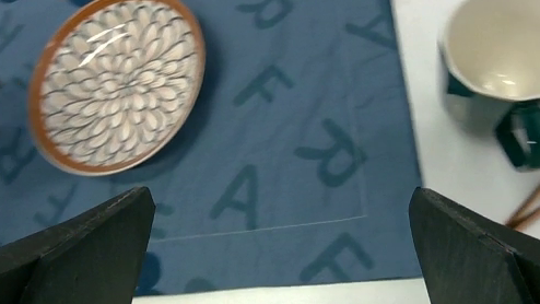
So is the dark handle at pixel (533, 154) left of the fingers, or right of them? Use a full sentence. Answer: To center on the dark handle at pixel (533, 154), the arm must translate right.
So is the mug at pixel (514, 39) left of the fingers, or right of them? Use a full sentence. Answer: To center on the mug at pixel (514, 39), the arm must translate right.
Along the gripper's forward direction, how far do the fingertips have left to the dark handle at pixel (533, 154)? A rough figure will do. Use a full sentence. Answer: The along-axis distance from the fingertips to the dark handle at pixel (533, 154) works out to 3 in.
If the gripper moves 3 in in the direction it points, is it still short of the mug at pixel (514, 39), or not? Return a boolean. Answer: True
